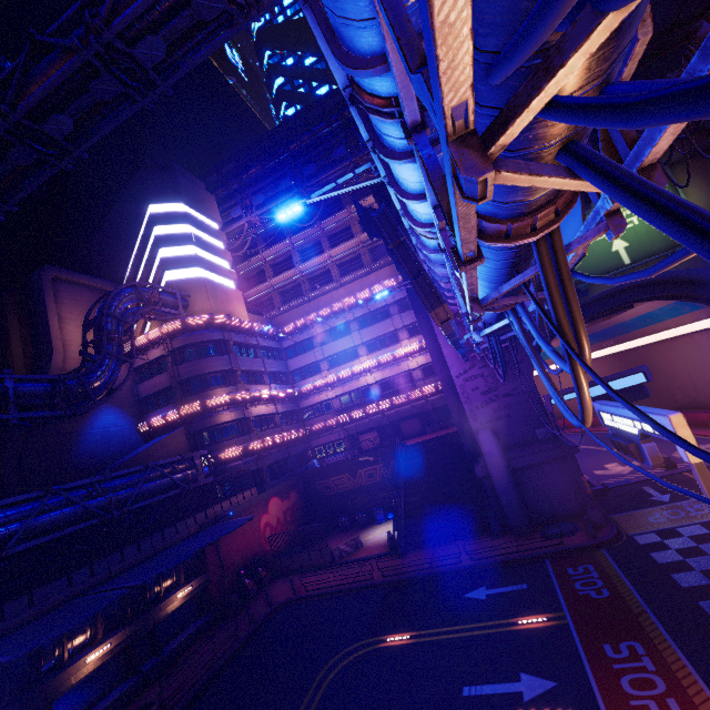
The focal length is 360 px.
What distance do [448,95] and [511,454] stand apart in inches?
935

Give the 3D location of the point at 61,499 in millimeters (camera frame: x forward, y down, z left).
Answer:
(16922, 6901, 13987)

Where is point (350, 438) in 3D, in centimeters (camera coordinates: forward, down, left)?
(4034, 952, 57)

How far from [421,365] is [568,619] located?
26274 mm

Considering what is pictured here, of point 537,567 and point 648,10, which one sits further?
point 537,567

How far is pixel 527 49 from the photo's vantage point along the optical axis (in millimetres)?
1768

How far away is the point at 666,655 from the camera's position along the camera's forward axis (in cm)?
1059

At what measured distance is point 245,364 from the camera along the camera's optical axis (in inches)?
1394

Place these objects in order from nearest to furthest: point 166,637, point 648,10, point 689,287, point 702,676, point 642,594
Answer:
point 648,10
point 702,676
point 642,594
point 166,637
point 689,287

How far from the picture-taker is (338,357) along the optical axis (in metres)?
41.6

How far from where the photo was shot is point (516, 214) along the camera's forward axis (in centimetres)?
435

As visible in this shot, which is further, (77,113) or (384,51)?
(77,113)

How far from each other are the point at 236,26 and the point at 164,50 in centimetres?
274

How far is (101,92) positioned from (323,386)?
31.9m

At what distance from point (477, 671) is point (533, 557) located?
7.72 meters

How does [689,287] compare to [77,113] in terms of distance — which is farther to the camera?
[689,287]

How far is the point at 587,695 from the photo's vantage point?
1017cm

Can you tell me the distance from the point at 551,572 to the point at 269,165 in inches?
2035

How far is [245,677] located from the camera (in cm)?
1625

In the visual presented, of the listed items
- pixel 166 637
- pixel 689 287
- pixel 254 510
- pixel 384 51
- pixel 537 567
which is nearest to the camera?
pixel 384 51

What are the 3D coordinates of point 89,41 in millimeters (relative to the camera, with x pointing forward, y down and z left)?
(12406, -10952, 9285)

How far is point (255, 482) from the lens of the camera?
31.4 meters

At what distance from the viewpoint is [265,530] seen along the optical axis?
1151 inches
